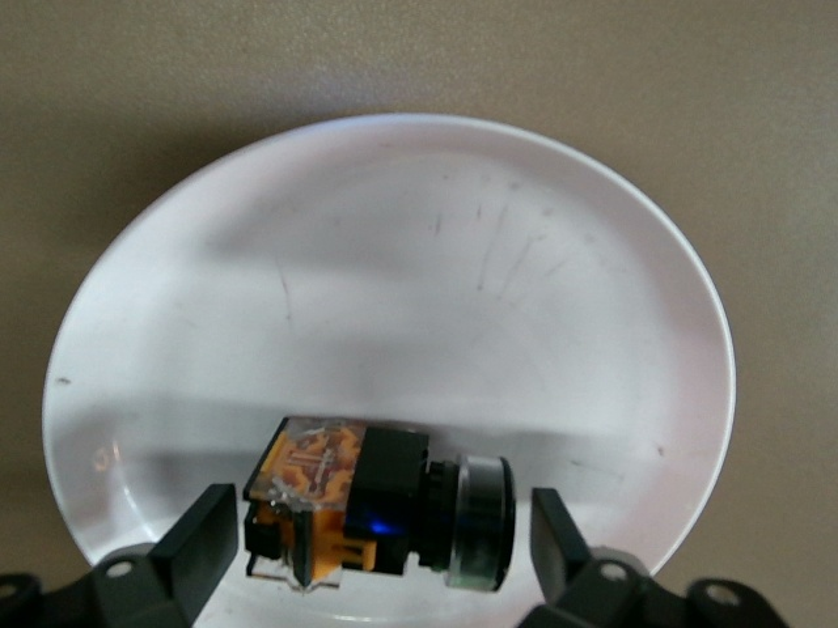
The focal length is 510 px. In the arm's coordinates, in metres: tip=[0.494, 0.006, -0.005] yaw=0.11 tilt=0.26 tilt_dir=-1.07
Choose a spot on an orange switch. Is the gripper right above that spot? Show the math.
Orange switch: pixel (355, 503)
Where the gripper would land: (388, 498)
Offset right in the picture ≈ -0.009 m
Offset up in the picture ≈ 0.027 m
Picture right, in the arm's axes = (cos(yaw), sin(yaw)) = (cos(0.11), sin(0.11)) = (0.994, 0.110)
Picture up, in the arm's axes = (-sin(yaw), cos(yaw)) = (-0.110, 0.994)
Move = offset right × picture right + offset up × picture up = -0.009 × (0.994, 0.110) + 0.027 × (-0.110, 0.994) = (-0.012, 0.026) m
Target = tip + move = (0.494, 0.006) + (-0.012, 0.026) = (0.482, 0.032) m
Length of the move = √((-0.012)² + 0.026²) = 0.029 m
Lined up (within 0.02 m)? 0.029 ≥ 0.02, so no
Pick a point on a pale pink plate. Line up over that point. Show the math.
Pale pink plate: pixel (394, 262)
Where the gripper would land: (388, 498)
Offset right in the picture ≈ 0.004 m
Offset up in the picture ≈ 0.080 m
Picture right, in the arm's axes = (cos(yaw), sin(yaw)) = (cos(0.11), sin(0.11)) = (0.994, 0.110)
Picture up, in the arm's axes = (-sin(yaw), cos(yaw)) = (-0.110, 0.994)
Move = offset right × picture right + offset up × picture up = 0.004 × (0.994, 0.110) + 0.080 × (-0.110, 0.994) = (-0.005, 0.080) m
Target = tip + move = (0.494, 0.006) + (-0.005, 0.080) = (0.489, 0.086) m
Length of the move = √((-0.005)² + 0.080²) = 0.080 m
Lined up already (within 0.02 m)? 0.080 ≥ 0.02, so no
